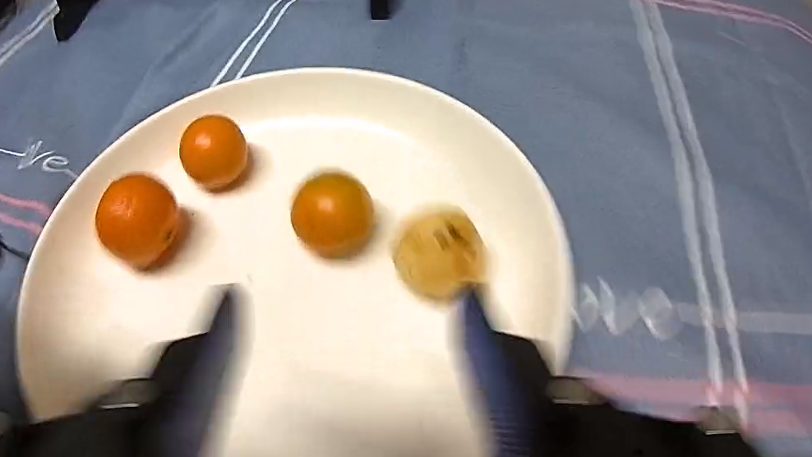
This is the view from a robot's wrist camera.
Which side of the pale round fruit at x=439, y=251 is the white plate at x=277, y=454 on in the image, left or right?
left
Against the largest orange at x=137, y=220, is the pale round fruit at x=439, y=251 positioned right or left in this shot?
right
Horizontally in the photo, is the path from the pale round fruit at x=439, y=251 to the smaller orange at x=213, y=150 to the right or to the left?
left
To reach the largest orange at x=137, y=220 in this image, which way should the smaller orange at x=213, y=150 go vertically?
down
